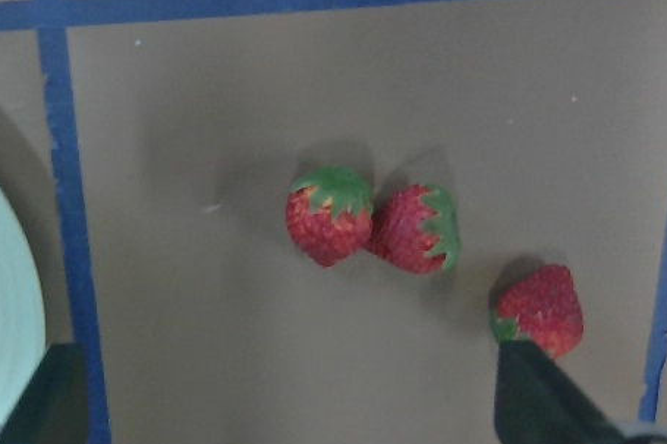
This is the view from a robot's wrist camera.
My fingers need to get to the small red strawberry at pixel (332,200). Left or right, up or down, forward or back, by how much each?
I'd say 0.7 in to the right, 0.8 in up and 3.1 in forward.
